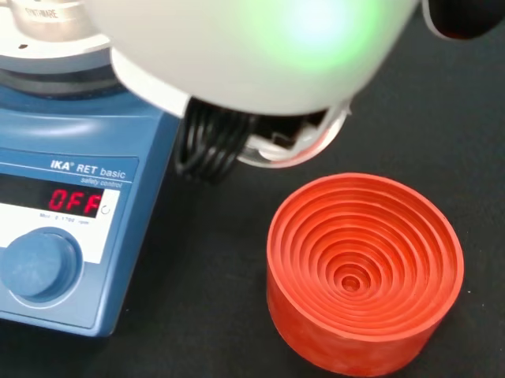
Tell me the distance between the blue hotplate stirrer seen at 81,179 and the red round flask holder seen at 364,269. 6.4 in
